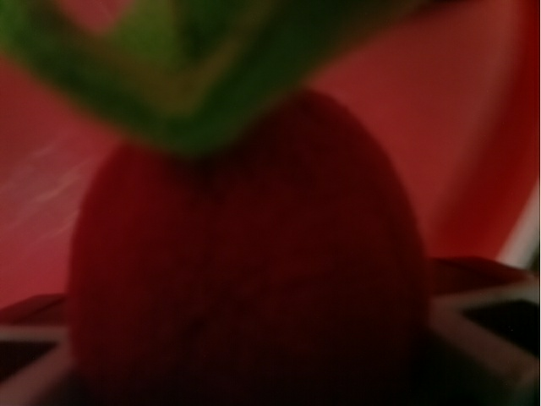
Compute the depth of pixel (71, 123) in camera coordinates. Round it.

7 centimeters.

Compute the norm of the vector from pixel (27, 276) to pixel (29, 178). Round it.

4 centimeters.

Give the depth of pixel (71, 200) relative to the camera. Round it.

8 centimeters.

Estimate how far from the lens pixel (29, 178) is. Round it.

8 centimeters.

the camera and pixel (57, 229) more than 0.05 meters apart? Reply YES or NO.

YES.

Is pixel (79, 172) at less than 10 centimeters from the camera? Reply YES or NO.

YES.

